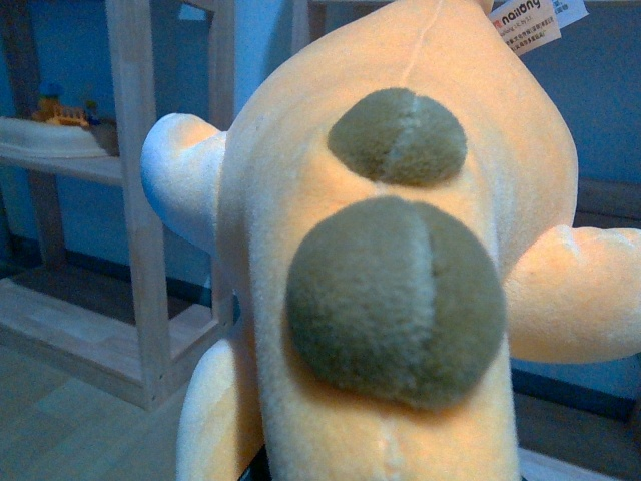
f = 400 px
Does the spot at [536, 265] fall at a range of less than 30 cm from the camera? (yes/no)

Yes.

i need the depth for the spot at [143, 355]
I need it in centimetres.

About 82.7 cm.

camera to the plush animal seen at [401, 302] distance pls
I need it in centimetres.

About 5.4 cm.

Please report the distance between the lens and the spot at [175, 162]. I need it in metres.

About 0.130 m.

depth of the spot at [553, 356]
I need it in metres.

About 0.111 m.

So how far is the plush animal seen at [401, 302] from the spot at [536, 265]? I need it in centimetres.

About 7.2 cm.

